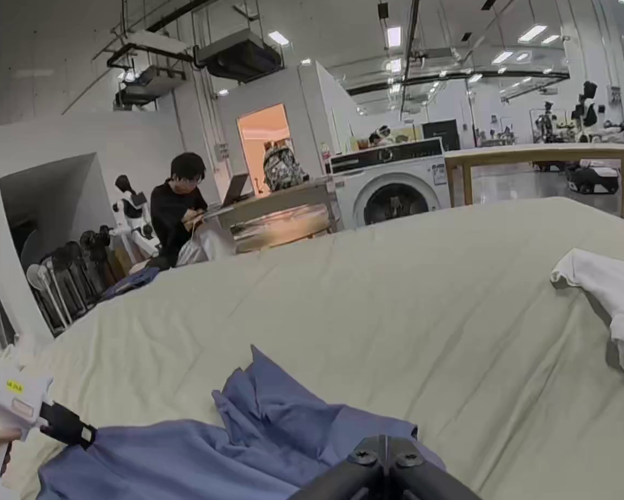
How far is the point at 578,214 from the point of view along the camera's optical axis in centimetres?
66.5

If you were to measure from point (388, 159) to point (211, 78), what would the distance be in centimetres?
646.9

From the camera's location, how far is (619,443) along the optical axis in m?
0.131

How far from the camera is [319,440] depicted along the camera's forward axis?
0.875ft

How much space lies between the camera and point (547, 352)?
10.67 inches

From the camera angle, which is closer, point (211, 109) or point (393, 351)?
point (393, 351)

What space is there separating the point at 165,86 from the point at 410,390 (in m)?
6.994

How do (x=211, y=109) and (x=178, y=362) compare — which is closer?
(x=178, y=362)

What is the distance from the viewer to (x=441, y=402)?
0.274 meters

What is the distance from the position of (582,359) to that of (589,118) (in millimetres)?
4403

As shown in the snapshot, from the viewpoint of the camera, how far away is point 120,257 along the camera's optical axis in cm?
469.2

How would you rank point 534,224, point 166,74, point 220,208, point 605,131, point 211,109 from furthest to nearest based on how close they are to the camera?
point 211,109 → point 166,74 → point 605,131 → point 220,208 → point 534,224

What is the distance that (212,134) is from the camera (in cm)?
636.9

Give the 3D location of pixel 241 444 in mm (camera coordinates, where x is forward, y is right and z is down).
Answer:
(301, -91, 212)

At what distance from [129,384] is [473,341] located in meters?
0.607

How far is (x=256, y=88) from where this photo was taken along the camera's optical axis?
6.335 metres

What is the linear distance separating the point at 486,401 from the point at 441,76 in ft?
29.743

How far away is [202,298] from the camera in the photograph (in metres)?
0.833

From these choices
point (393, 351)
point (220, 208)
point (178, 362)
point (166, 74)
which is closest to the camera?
point (393, 351)

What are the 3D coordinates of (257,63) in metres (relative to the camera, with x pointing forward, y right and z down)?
(5.480, -1.224, -3.647)

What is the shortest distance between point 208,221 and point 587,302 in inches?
77.01

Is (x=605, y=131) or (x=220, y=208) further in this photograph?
(x=605, y=131)

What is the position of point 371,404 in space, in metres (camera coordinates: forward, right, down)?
(0.308, 0.061, 0.170)
